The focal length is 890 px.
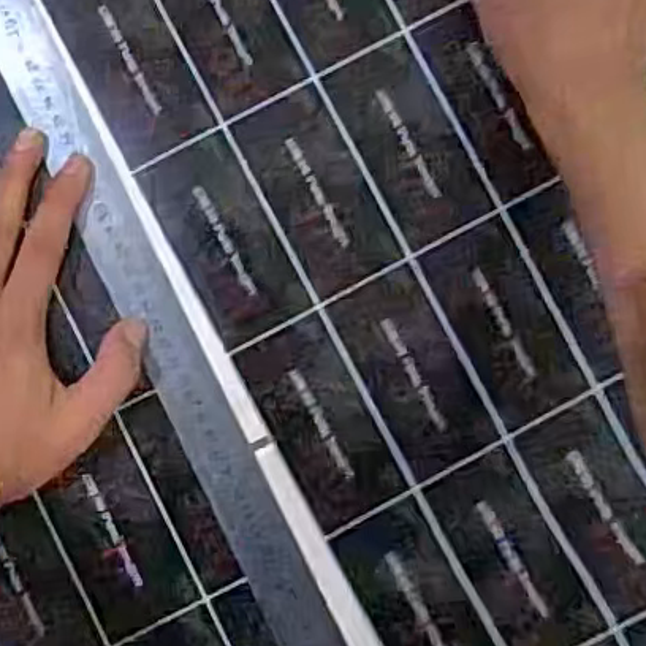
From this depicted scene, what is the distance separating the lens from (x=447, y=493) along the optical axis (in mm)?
453

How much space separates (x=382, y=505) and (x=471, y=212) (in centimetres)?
14.8

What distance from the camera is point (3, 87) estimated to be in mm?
399

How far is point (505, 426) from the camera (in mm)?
456

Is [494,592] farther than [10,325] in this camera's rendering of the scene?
Yes

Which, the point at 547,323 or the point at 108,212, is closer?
the point at 108,212

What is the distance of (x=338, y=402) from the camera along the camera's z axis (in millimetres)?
440

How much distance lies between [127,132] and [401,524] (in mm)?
230

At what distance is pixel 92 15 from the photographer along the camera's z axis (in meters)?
0.404

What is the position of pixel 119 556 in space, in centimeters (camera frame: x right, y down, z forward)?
(-9.8, 11.0, 42.9)

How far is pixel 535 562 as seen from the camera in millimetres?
458

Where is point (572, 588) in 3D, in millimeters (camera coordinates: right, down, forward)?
(115, 123, 458)

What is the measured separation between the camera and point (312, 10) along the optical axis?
42.5 cm

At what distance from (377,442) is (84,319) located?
0.502ft

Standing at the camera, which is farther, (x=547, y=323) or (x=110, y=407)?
(x=547, y=323)

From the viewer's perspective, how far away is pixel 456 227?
0.444 meters

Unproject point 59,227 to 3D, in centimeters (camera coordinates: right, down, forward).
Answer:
(-12.4, -4.5, 40.2)

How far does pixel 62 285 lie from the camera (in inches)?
15.97

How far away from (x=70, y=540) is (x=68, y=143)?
0.620 feet

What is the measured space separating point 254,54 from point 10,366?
7.39 inches

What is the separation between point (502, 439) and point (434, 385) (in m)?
0.042
